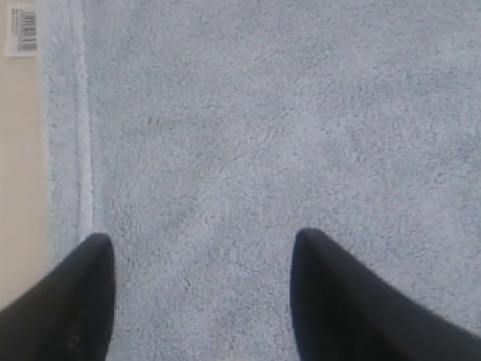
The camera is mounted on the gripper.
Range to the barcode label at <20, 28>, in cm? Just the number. 27.4
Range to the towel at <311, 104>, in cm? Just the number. 22.6
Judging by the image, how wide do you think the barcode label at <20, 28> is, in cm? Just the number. 1.6
